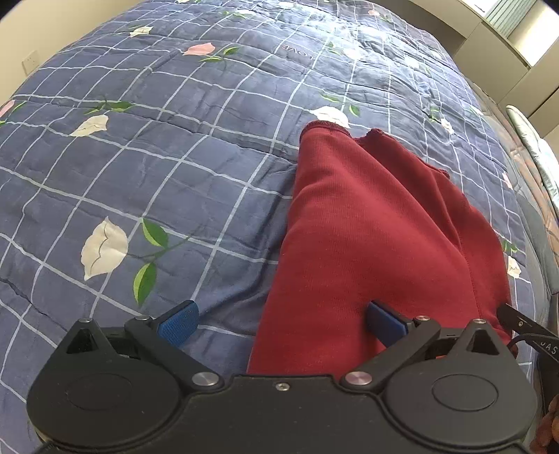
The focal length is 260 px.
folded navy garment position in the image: No folded navy garment in view
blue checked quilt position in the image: [157, 157]
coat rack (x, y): No coat rack visible
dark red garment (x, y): [367, 238]
